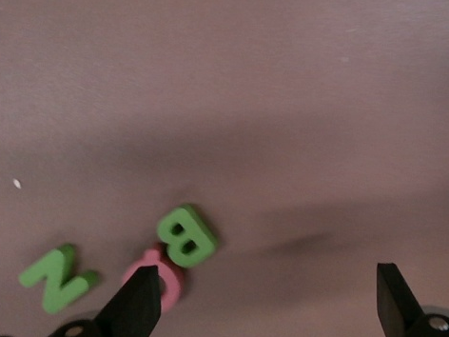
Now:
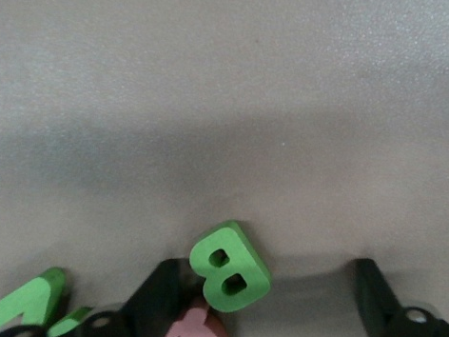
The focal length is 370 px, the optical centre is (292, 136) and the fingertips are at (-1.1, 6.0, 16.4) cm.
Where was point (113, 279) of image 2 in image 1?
[108, 249]
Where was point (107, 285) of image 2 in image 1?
[104, 253]
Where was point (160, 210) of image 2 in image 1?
[137, 199]
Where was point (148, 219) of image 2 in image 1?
[130, 205]
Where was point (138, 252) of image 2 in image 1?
[124, 229]
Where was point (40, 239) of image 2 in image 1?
[54, 223]
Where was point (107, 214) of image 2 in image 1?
[99, 204]
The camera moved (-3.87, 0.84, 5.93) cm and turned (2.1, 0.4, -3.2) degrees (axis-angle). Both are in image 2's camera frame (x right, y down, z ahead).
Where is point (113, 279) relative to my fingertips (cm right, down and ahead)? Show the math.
In image 1: (108, 249)
Lens distortion: small
With the camera's turn undone = (108, 249) rotated by (-2.1, -0.4, 3.2) degrees = (96, 254)
Disparity in y = 254 - 279 = -25 px
Pixels from centre = 254 - 136 = 118 px
Depth = (focal length * move down - pixels from centre * move ahead) / disparity = (370 * 0.84 - 118 * 5.93) / (-25) = (310.8 - 699.74) / (-25) = -388.94 / (-25) = 15.6 cm
Right of the camera = (x - centre x) * depth / focal length = (113 - 292) * 15.6 / 370 = -7.5 cm
Down from the camera = (y - centre y) * depth / focal length = (279 - 136) * 15.6 / 370 = 6.0 cm
From the fingertips = (right, down, depth) - fingertips = (-7.5, 6.0, 15.6) - (-1.1, 6.0, 16.4) = (-6.4, 0.0, -0.8) cm
Would closing now pinch that exact spot? no
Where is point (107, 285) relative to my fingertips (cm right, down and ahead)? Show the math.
In image 1: (104, 253)
Lens distortion: small
With the camera's turn undone = (104, 253) rotated by (-2.1, -0.4, 3.2) degrees = (92, 258)
Disparity in y = 258 - 285 = -27 px
Pixels from centre = 258 - 136 = 122 px
Depth = (focal length * move down - pixels from centre * move ahead) / disparity = (370 * 0.84 - 122 * 5.93) / (-27) = (310.8 - 723.46) / (-27) = -412.66 / (-27) = 15.3 cm
Right of the camera = (x - centre x) * depth / focal length = (107 - 292) * 15.3 / 370 = -7.7 cm
Down from the camera = (y - centre y) * depth / focal length = (285 - 136) * 15.3 / 370 = 6.2 cm
From the fingertips = (right, down, depth) - fingertips = (-7.7, 6.2, 15.3) - (-1.1, 6.0, 16.4) = (-6.6, 0.2, -1.1) cm
Would closing now pinch that exact spot? no
